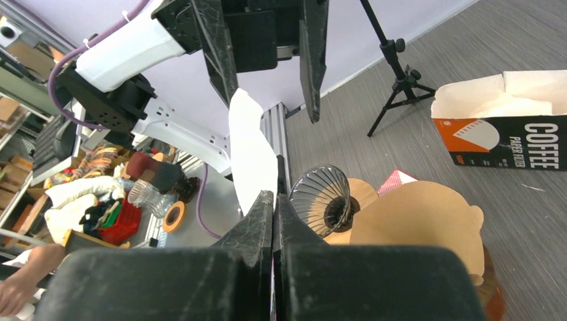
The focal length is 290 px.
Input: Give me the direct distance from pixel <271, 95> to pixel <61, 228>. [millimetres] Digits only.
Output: 2816
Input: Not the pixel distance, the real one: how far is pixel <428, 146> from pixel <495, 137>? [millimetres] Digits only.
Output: 146
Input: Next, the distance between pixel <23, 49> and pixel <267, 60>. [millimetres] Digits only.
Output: 742
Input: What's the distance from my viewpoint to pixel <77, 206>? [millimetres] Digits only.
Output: 2762
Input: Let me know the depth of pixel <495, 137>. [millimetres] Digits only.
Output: 361
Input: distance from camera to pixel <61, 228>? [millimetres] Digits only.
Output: 2661
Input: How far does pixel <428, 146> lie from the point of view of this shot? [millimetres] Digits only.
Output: 507
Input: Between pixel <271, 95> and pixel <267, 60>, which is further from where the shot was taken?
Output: pixel <271, 95>
